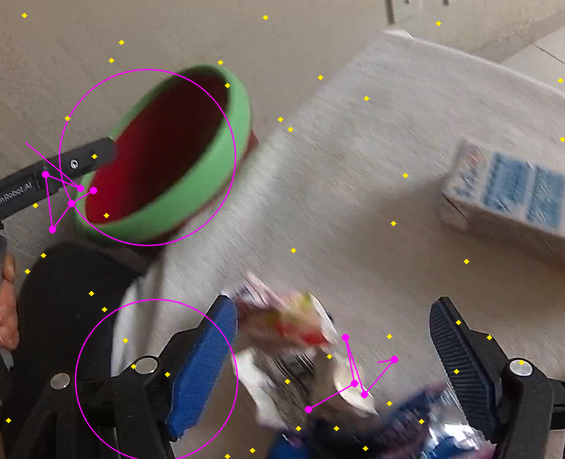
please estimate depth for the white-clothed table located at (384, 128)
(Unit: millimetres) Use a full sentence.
The white-clothed table located at (384, 128) is at a depth of 258 millimeters.
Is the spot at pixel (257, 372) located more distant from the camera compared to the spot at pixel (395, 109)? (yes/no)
no
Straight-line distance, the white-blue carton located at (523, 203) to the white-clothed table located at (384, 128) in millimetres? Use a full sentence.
distance from the white-blue carton located at (523, 203) to the white-clothed table located at (384, 128) is roughly 141 millimeters
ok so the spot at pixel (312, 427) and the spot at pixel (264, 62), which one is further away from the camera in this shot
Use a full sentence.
Of the spot at pixel (312, 427) and the spot at pixel (264, 62), the more distant from the viewpoint is the spot at pixel (264, 62).
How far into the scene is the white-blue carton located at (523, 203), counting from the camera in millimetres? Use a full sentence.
The white-blue carton located at (523, 203) is at a depth of 150 millimeters.
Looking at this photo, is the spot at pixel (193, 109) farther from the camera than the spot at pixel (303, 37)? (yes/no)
no
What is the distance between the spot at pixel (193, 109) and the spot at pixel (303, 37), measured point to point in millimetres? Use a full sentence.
Going straight from the spot at pixel (193, 109) to the spot at pixel (303, 37) covers 268 millimeters.
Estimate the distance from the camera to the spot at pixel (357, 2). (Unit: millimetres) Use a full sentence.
The spot at pixel (357, 2) has a depth from the camera of 500 millimeters.
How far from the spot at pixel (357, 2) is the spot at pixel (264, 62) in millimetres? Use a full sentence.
The Euclidean distance from the spot at pixel (264, 62) to the spot at pixel (357, 2) measures 220 millimeters.
